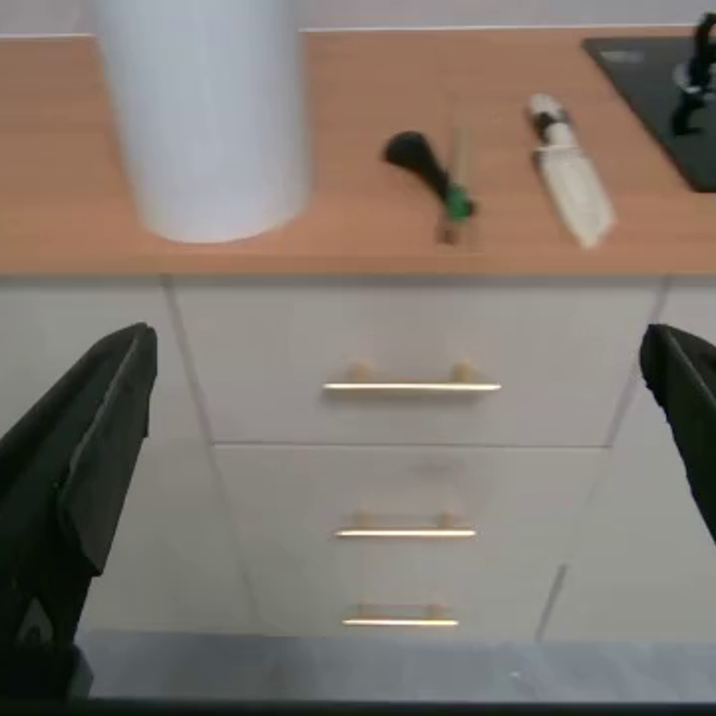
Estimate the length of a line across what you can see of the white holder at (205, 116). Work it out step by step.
Physical size: about 13.0 cm
Edges: (116, 124), (304, 109)
Size in pixels = sqrt((304 - 116)^2 + (124 - 109)^2) = 189 px
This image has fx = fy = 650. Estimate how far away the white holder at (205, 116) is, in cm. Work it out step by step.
Depth = focal length * physical size / size in pixels = 650 * 13.0 / 189 = 44.7 cm
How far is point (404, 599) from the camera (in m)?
0.858
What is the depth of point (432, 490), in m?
0.674
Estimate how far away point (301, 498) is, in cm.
69.2
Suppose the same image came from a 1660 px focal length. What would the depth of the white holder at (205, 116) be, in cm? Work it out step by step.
Depth = focal length * physical size / size in pixels = 1660 * 13.0 / 189 = 114.2 cm
